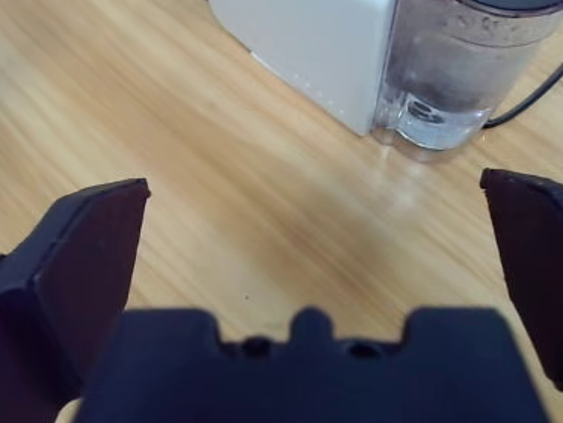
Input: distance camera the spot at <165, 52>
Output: 40.1 cm
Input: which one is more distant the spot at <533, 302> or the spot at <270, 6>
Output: the spot at <270, 6>
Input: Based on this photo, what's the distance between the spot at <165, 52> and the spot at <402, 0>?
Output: 25.0 cm
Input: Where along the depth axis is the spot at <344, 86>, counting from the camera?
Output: 31.1 cm
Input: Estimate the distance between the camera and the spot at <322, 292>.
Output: 32.3 cm
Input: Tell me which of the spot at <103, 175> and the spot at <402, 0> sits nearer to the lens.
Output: the spot at <402, 0>
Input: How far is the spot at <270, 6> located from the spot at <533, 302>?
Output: 26.8 cm
